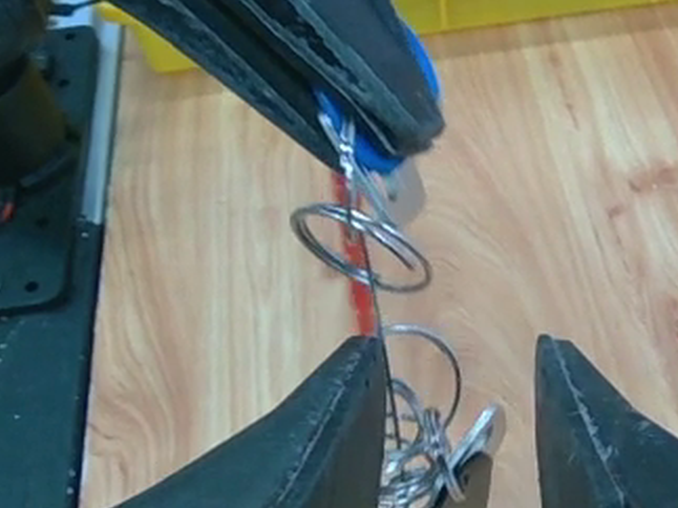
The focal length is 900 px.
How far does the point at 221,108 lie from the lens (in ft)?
1.707

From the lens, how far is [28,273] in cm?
46.0

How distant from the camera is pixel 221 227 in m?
0.470

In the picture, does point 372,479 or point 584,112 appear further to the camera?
point 584,112

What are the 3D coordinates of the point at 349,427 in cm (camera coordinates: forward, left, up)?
(10.9, -0.2, -2.1)

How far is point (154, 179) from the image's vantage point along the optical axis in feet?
1.628

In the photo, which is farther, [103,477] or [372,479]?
[103,477]

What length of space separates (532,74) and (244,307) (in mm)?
208

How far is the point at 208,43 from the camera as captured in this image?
0.406 feet

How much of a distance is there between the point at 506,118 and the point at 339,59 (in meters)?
0.375

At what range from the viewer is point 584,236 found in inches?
16.98

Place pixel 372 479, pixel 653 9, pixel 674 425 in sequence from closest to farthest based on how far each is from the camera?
pixel 372 479 < pixel 674 425 < pixel 653 9

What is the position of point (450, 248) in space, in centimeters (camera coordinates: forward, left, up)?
(44.1, -5.6, 0.3)

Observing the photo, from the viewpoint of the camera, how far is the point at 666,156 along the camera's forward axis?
452mm

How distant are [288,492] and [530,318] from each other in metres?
0.338

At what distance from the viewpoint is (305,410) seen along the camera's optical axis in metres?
0.112

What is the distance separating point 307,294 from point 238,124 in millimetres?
124

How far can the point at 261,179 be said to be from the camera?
19.07 inches

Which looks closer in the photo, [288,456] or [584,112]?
[288,456]

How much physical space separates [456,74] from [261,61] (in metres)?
0.398

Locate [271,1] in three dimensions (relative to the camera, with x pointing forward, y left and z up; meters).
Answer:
(0.118, 0.008, 0.033)

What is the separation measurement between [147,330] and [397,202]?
1.050ft

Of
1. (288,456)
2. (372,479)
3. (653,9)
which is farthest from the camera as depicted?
(653,9)
